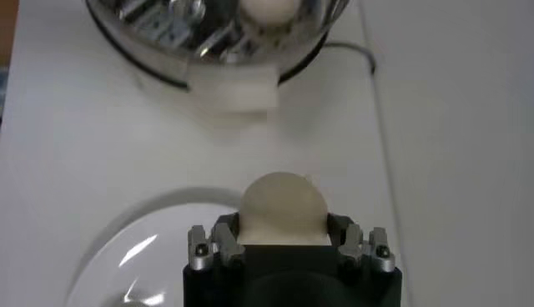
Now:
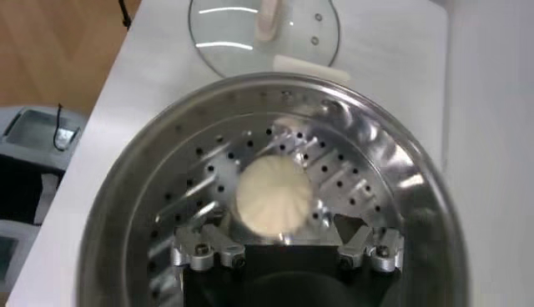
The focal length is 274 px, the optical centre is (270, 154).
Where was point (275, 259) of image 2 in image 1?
on the gripper
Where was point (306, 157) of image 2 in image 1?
out of view
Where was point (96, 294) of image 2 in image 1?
out of view
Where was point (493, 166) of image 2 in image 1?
out of view
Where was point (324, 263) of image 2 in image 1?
on the gripper
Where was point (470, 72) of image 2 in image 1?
out of view
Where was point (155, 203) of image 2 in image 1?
out of view
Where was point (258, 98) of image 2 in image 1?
out of view
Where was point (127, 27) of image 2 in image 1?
out of view
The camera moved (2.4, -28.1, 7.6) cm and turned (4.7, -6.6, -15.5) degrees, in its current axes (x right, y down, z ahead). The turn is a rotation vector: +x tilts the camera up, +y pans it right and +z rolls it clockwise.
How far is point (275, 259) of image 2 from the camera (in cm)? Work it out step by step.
Same point in image 1: it moves with the camera, so can't triangulate
Depth ≈ 15.1 cm
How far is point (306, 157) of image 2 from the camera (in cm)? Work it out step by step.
Same point in image 1: out of view, so can't triangulate
Depth ≈ 30.2 cm
